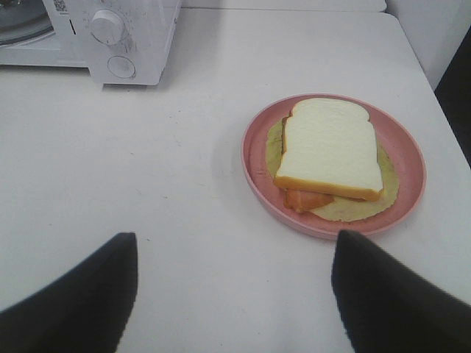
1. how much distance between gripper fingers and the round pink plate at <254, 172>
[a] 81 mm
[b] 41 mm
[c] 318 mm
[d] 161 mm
c
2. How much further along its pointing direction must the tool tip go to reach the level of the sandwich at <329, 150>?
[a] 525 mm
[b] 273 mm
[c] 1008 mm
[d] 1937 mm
b
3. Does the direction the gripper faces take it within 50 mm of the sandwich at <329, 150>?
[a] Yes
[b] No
b
